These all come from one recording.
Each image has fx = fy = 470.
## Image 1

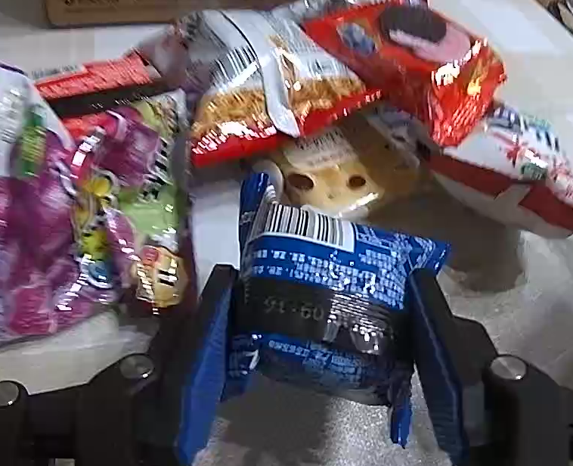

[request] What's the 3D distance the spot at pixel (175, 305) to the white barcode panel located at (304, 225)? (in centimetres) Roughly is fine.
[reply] 7 centimeters
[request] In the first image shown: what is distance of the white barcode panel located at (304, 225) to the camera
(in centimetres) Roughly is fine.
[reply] 12 centimeters
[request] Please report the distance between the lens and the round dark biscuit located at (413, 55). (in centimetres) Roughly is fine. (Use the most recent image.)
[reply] 19 centimeters
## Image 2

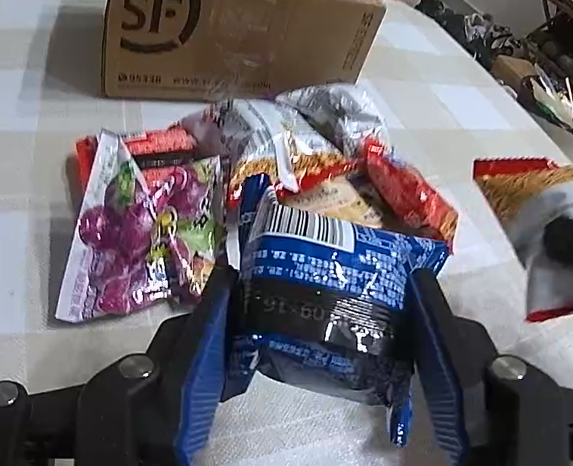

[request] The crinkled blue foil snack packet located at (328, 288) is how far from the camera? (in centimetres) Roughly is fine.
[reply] 11 centimeters
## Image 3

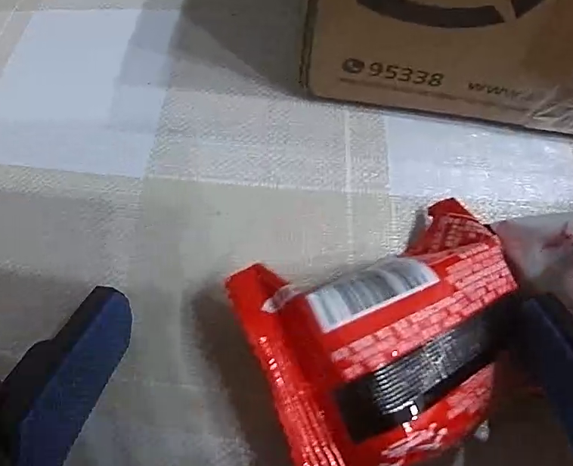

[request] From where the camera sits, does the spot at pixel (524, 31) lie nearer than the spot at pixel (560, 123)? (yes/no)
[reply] Yes
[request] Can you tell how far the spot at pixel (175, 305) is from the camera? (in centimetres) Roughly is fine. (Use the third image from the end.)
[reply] 16 centimeters
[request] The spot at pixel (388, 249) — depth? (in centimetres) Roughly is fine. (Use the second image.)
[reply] 12 centimeters
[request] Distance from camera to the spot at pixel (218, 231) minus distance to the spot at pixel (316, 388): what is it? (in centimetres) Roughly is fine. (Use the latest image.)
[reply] 4 centimeters
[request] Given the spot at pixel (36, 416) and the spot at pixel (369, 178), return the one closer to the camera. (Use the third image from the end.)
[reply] The spot at pixel (36, 416)
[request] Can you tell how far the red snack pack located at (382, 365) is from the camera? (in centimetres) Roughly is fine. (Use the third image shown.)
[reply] 10 centimeters
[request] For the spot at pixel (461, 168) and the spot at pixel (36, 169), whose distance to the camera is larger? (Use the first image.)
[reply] The spot at pixel (461, 168)
